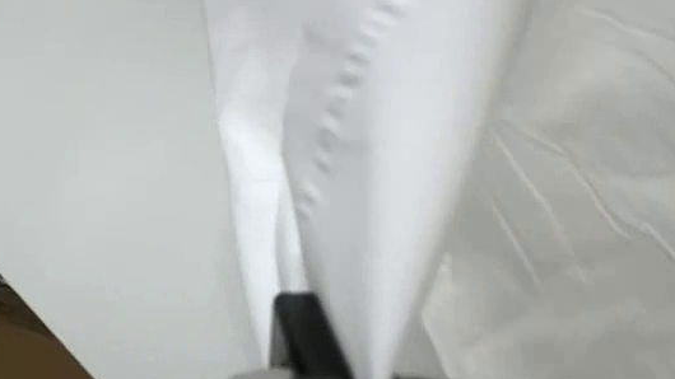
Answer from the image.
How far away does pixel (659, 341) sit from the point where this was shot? 372 mm
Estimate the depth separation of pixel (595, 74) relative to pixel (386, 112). 217 mm
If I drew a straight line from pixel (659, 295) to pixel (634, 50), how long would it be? 89 mm
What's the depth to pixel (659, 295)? 369 mm
